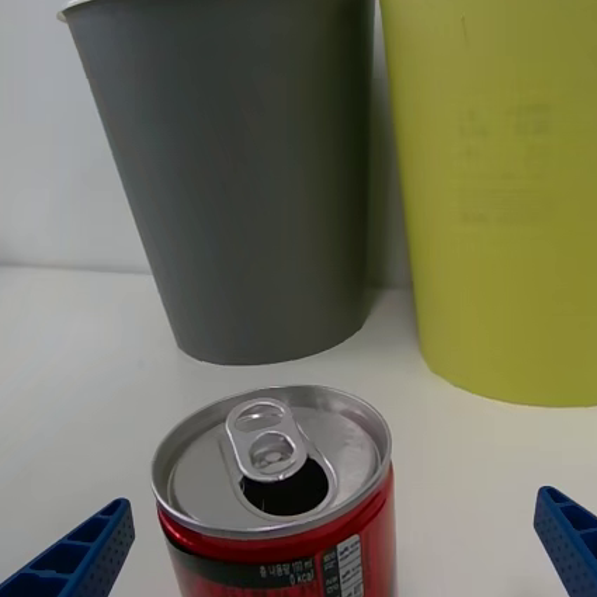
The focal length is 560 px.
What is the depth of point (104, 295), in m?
0.561
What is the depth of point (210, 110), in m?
0.303
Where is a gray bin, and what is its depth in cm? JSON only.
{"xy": [238, 159], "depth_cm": 31.8}
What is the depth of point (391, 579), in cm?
12.3
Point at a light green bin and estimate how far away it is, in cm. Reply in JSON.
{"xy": [541, 166], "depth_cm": 24.8}
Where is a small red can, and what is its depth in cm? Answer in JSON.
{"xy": [287, 586], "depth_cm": 10.4}
